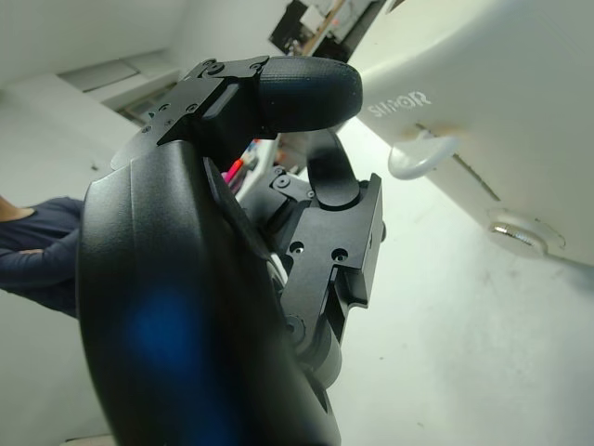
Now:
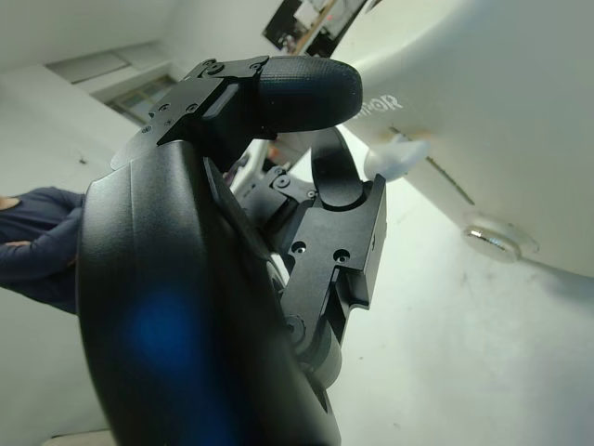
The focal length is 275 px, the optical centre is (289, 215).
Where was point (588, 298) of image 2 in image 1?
out of view
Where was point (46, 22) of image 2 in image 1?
[58, 33]
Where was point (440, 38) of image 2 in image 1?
[474, 35]
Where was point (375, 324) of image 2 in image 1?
[395, 324]
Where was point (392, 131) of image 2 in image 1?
[417, 128]
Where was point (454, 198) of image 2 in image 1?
[478, 194]
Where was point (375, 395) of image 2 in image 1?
[397, 395]
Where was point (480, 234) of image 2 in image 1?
[505, 230]
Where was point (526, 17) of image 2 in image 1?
[560, 14]
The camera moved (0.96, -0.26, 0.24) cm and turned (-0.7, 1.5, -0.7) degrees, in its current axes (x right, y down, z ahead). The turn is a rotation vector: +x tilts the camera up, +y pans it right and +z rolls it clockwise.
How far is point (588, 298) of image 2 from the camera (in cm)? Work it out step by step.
In image 1: out of view, so can't triangulate
Depth ≈ 14.6 cm
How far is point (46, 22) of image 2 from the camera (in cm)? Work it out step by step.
In image 1: (58, 33)
Lens distortion: too large to triangulate
Depth ≈ 230.7 cm
